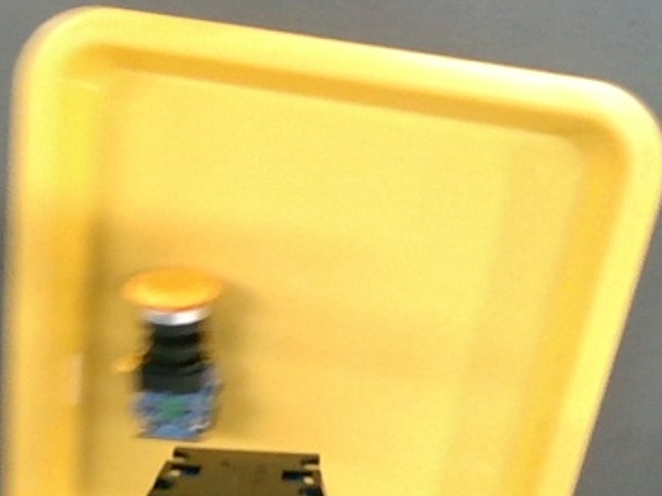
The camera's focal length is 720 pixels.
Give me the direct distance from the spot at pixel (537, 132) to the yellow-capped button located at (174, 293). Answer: My estimate is 17.2 centimeters.
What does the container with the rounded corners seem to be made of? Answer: Probably plastic
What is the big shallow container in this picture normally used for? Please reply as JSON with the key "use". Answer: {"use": "holding or carrying items"}
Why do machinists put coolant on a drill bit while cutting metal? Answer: To reduce heat and friction
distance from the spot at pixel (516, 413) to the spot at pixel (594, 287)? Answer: Looks like 7.6 centimeters.
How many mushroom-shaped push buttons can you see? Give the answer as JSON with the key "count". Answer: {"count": 1}
